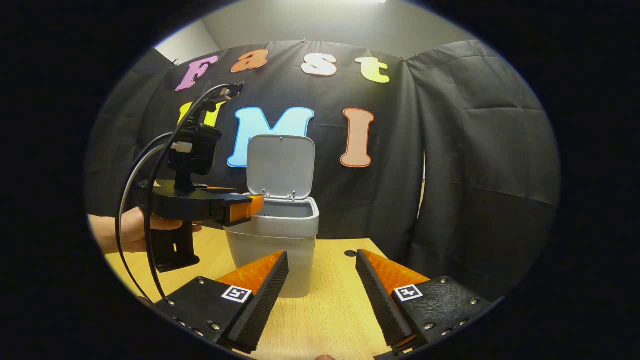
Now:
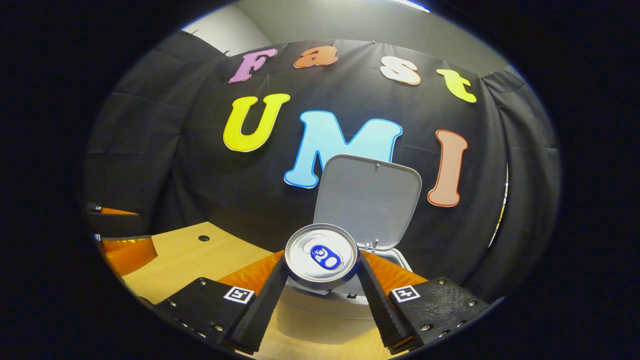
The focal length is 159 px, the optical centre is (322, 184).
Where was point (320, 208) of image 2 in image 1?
[249, 178]
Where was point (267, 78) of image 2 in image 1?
[209, 84]
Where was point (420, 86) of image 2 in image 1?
[335, 76]
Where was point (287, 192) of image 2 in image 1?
[231, 173]
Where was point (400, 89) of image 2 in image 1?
[316, 81]
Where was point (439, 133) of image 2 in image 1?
[346, 111]
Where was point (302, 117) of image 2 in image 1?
[237, 114]
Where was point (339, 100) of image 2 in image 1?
[266, 97]
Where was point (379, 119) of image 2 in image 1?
[296, 107]
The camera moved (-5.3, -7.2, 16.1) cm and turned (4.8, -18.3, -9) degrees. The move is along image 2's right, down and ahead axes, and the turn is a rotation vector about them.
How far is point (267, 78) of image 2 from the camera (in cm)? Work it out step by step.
Match in image 1: (209, 84)
Lens distortion: too large to triangulate
Estimated depth: about 56.7 cm
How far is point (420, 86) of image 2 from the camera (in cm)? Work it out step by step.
Match in image 1: (335, 76)
Lens distortion: too large to triangulate
Estimated depth: about 43.4 cm
